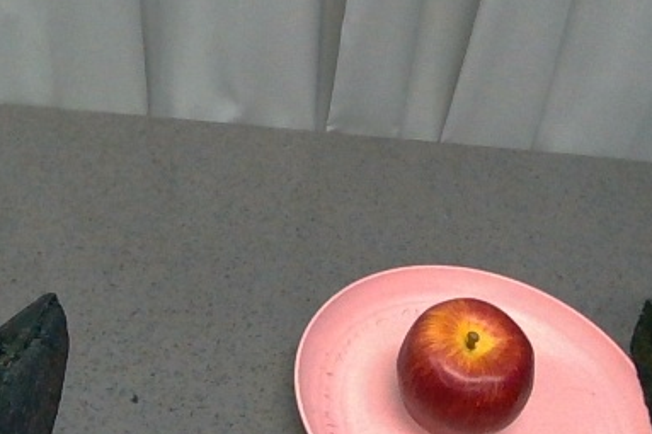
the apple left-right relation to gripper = Right
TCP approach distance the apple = 0.201 metres
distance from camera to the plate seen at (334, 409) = 0.424 metres
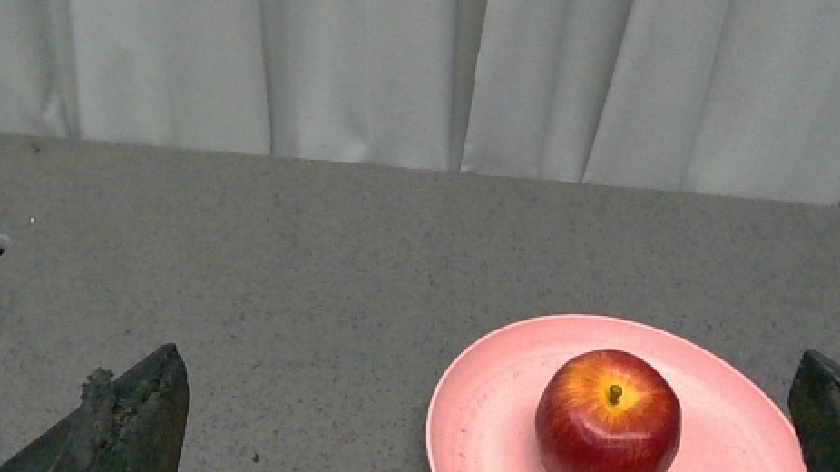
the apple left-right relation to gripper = Right
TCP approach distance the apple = 0.201 metres
